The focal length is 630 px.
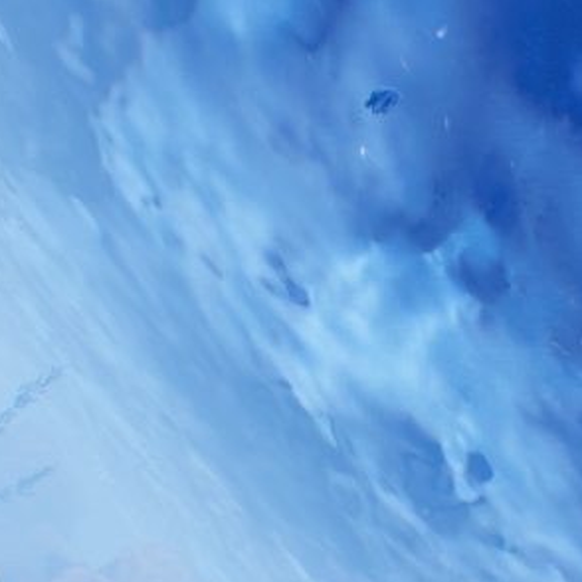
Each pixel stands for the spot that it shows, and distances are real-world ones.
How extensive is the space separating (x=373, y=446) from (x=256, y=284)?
208 inches

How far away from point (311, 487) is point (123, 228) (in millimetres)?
10663

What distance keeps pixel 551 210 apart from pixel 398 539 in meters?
13.7

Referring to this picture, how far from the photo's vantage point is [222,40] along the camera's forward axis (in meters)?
11.8

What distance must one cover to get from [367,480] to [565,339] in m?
10.0

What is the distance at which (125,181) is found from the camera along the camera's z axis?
18438 mm

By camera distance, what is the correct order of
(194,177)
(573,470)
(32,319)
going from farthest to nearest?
(32,319)
(194,177)
(573,470)

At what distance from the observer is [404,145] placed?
987 centimetres

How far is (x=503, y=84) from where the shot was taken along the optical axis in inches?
315

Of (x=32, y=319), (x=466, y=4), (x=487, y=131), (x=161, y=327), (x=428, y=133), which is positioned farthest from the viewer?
(x=32, y=319)

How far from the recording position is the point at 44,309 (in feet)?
118

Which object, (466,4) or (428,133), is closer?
(466,4)

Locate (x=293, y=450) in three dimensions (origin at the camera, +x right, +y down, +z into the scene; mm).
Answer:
(195, 5337, 21060)

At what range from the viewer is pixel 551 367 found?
10.1 m

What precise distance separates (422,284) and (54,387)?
142 ft

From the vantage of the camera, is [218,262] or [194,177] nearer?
[194,177]

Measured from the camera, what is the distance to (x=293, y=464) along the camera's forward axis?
71.6ft

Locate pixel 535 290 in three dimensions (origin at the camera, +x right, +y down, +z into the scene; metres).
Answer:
(3.83, -0.01, 9.47)

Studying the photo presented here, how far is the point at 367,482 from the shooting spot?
59.9 ft

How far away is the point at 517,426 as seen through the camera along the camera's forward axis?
11.7 m

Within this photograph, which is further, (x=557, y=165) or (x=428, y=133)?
(x=428, y=133)

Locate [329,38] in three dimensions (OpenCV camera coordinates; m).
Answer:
(0.64, -3.84, 9.83)

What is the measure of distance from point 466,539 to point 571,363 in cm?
803
